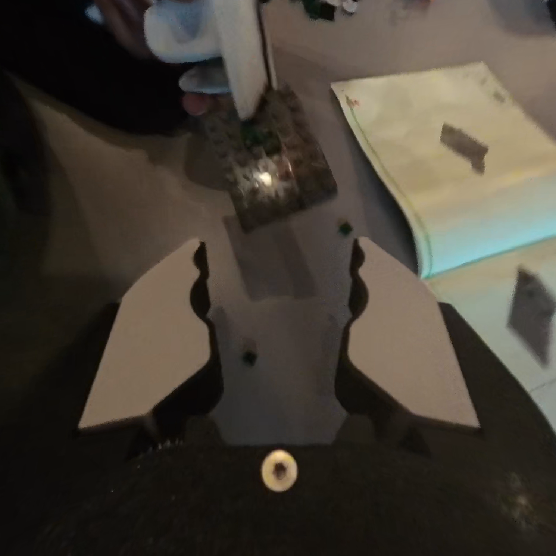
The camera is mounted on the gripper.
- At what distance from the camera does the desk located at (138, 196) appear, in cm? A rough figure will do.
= 21
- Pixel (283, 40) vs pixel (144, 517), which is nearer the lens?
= pixel (144, 517)
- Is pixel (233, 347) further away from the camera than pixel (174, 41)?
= yes
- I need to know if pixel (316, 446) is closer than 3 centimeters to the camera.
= no
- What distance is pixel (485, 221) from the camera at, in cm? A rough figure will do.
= 23
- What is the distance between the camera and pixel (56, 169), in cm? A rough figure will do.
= 21
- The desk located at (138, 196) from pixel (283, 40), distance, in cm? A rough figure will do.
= 20
